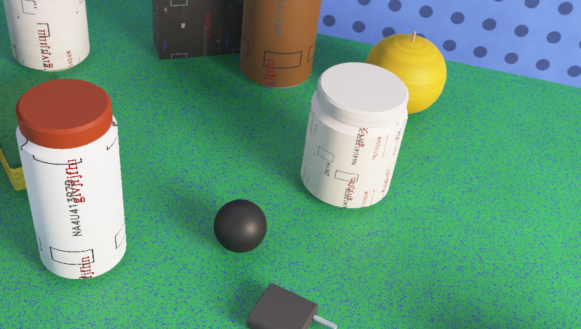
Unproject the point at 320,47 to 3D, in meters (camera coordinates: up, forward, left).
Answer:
(0.129, 0.759, -0.033)

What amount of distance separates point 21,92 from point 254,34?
8.50 inches

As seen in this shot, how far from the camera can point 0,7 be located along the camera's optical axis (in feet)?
2.473

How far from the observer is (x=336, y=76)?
1.760ft

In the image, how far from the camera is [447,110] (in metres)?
0.693

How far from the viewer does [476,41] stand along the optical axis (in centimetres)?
106.9

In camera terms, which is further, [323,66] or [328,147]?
[323,66]

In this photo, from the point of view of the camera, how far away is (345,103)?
1.675 ft

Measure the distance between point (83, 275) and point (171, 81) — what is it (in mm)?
259

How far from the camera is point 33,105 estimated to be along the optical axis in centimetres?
41.4

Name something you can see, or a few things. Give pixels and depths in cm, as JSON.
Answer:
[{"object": "ball", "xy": [240, 225], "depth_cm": 49.5}, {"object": "jar", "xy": [353, 134], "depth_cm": 51.4}]

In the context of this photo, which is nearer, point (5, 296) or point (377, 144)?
point (5, 296)

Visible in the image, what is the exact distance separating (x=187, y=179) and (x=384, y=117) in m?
0.176

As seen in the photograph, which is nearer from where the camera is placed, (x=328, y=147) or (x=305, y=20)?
(x=328, y=147)

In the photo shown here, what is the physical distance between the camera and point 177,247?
20.45 inches

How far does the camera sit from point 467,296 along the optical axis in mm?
512

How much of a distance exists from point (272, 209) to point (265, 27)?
0.184 meters

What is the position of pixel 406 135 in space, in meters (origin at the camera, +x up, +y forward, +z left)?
(0.028, 0.654, -0.110)
